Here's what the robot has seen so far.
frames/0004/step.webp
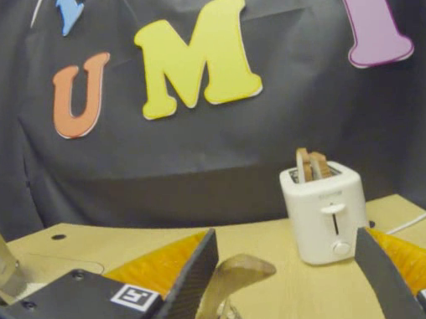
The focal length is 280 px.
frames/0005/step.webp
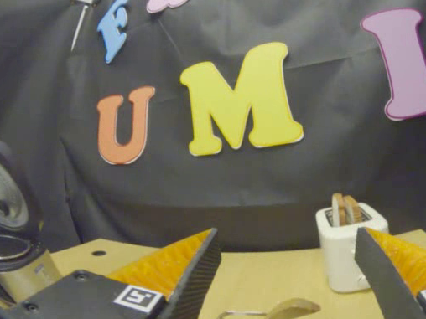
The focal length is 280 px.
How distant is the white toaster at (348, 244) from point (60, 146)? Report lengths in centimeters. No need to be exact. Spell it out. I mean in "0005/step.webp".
One hundred thirty-four centimetres

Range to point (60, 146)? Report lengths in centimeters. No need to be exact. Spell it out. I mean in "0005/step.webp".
One hundred twenty-six centimetres

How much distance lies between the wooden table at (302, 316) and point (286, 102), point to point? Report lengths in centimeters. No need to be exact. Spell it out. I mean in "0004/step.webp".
Fifty centimetres

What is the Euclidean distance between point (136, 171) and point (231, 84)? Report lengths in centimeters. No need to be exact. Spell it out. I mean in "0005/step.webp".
Fifty-one centimetres

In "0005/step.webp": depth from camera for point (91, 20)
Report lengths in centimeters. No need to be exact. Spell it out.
One hundred twenty-seven centimetres

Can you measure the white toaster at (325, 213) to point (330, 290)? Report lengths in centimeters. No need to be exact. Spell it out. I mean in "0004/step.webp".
Fourteen centimetres

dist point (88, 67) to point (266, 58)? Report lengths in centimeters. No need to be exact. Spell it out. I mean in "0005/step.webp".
Ninety-eight centimetres

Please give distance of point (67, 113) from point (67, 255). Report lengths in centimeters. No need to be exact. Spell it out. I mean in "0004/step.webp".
Sixty centimetres

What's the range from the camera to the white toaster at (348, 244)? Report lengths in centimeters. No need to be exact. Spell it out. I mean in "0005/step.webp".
Forty-one centimetres

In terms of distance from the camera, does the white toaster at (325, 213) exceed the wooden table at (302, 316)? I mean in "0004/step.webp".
Yes

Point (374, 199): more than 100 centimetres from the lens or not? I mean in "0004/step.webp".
No

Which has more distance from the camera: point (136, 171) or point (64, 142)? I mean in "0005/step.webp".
Point (64, 142)

